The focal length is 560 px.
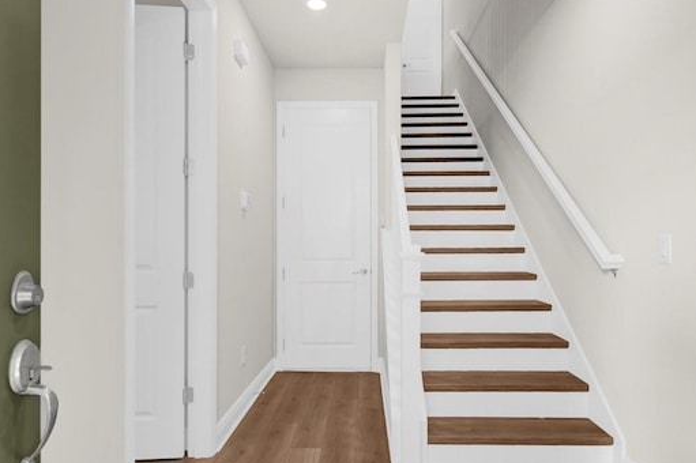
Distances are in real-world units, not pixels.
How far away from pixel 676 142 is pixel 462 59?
14.1 feet

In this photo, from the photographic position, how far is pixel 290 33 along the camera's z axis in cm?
414

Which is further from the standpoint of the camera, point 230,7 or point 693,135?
point 230,7

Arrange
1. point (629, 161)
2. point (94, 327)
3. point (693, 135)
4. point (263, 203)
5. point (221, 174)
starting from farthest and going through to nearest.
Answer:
point (263, 203)
point (221, 174)
point (629, 161)
point (693, 135)
point (94, 327)

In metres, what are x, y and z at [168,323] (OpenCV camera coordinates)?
(-0.90, 0.46, 2.79)

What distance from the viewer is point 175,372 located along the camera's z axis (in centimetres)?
277

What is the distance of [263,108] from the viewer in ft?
14.6

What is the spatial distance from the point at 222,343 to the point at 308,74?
2772mm

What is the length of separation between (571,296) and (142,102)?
255 cm

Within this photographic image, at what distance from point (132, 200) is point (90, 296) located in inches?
16.4

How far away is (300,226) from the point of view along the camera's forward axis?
4882 mm

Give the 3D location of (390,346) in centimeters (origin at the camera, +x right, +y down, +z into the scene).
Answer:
(23, 62, 298)

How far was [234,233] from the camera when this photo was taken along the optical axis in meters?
3.43

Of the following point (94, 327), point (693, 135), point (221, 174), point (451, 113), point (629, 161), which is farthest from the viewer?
point (451, 113)

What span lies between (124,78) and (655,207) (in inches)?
82.7

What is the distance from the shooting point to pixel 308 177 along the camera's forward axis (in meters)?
4.90

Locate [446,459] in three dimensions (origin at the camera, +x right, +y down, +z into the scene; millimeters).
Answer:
(464, 1080, 2626)

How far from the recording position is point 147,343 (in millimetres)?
2770

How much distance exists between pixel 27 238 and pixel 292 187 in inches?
164

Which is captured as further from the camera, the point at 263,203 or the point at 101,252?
the point at 263,203

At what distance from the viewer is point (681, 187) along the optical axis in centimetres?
213

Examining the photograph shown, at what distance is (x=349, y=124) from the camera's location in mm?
4920

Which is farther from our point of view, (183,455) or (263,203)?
(263,203)
